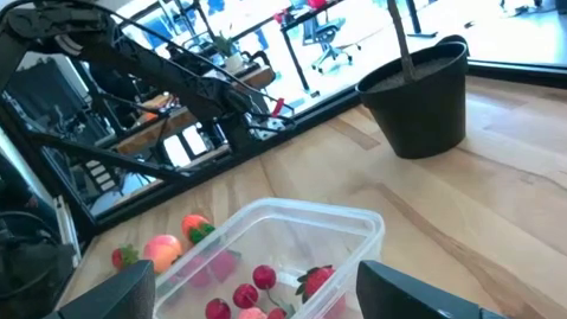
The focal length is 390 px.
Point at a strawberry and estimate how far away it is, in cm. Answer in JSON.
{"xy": [307, 281], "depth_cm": 31.7}
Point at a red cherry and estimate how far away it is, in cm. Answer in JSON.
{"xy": [246, 294], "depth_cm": 36.2}
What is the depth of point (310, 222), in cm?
34.4
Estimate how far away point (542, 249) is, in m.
0.283
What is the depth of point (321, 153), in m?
0.616
